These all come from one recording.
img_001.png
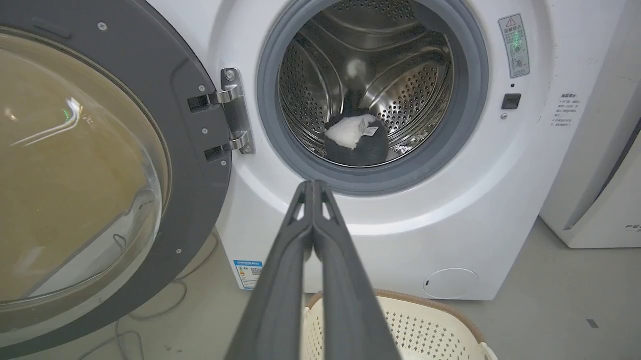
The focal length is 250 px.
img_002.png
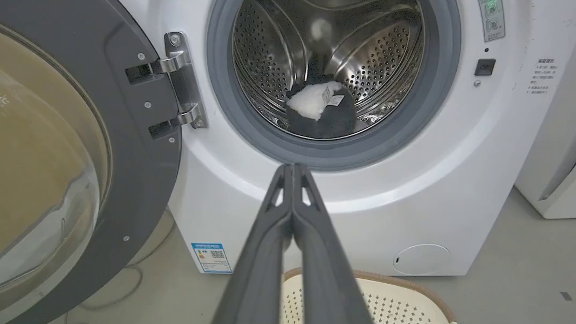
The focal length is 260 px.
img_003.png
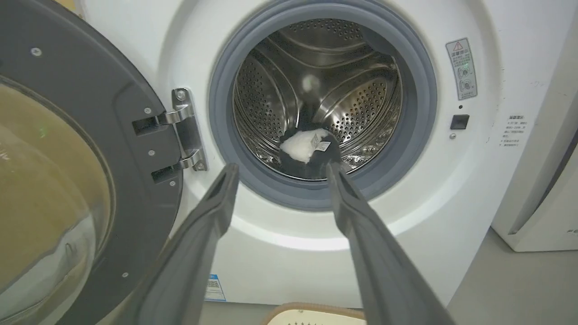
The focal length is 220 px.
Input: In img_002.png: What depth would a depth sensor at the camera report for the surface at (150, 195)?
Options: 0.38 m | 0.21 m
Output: 0.38 m
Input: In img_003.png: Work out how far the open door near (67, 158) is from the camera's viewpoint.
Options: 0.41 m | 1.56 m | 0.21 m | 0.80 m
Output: 0.21 m
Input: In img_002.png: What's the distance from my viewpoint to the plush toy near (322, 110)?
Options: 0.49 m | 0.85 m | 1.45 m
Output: 0.49 m
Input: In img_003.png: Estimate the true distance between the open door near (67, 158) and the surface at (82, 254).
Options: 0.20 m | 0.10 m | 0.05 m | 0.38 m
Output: 0.10 m
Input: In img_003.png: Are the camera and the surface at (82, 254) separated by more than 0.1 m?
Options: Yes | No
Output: Yes
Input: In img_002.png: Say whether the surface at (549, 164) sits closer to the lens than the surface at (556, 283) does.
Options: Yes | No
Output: No
